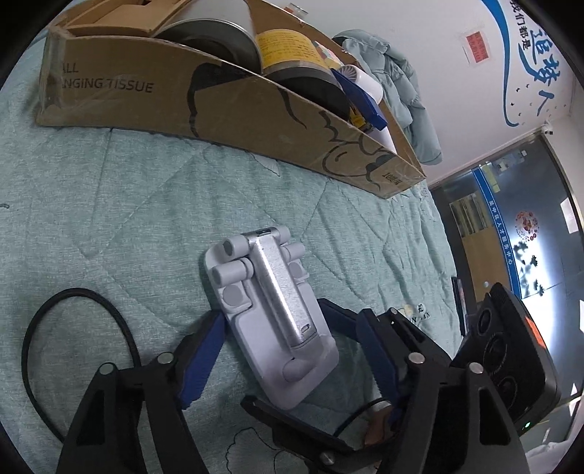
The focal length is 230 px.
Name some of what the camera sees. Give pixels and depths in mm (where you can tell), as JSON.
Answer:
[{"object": "teal quilt", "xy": [153, 203], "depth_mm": 112}, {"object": "folded white phone stand", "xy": [272, 321], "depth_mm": 115}, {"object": "black cable", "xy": [76, 293]}]

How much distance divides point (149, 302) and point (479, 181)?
9.236ft

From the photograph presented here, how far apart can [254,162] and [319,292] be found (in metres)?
0.118

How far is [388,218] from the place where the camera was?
1.004 feet

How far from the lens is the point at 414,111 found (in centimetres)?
48.7

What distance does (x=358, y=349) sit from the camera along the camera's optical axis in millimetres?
181

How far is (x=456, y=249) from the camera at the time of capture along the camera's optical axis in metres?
2.010

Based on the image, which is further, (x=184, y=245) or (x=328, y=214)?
(x=328, y=214)

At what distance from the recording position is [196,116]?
12.0 cm

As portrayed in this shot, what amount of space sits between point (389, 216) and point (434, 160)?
1.448 feet

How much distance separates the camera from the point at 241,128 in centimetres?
14.3

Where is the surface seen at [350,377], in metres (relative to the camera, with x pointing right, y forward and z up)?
(0.050, 0.166, -0.105)

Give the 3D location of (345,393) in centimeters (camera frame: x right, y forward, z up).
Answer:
(4.4, 15.6, -11.6)

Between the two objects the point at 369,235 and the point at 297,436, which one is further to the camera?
the point at 369,235

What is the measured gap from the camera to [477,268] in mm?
1803

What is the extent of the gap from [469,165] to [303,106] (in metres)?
2.683

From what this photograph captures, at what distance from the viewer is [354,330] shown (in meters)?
0.153
